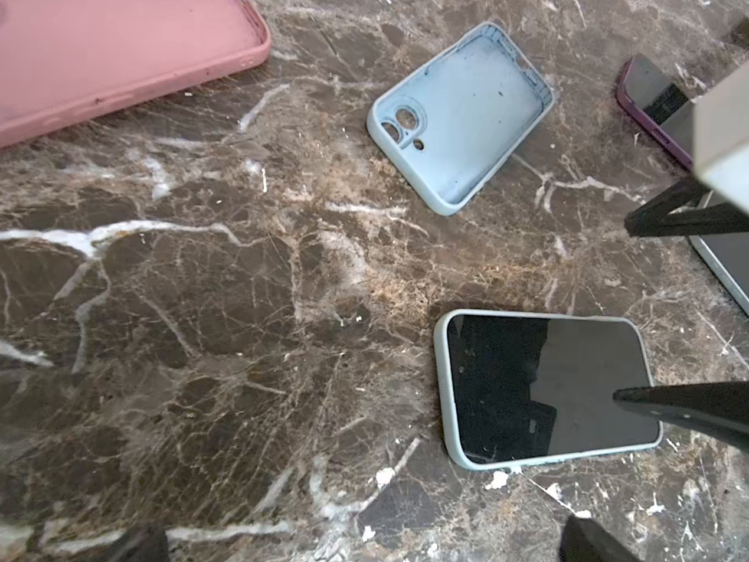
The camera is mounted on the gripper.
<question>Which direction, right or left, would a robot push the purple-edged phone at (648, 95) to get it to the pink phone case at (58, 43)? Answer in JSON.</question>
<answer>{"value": "left"}</answer>
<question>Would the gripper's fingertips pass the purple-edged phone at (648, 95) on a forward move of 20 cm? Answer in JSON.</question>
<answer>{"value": false}</answer>
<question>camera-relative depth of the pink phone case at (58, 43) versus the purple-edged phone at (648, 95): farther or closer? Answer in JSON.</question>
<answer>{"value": "closer"}</answer>
